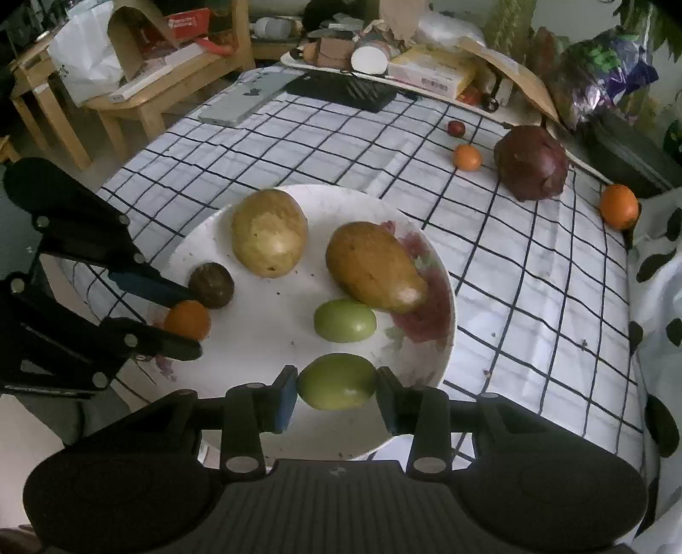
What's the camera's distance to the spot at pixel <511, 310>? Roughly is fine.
9 in
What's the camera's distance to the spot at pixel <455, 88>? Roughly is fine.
13 in
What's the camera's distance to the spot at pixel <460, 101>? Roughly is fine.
14 in
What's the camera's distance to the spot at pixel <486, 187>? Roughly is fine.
11 in
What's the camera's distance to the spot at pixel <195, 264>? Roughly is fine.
9 in
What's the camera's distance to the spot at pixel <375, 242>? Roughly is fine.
8 in
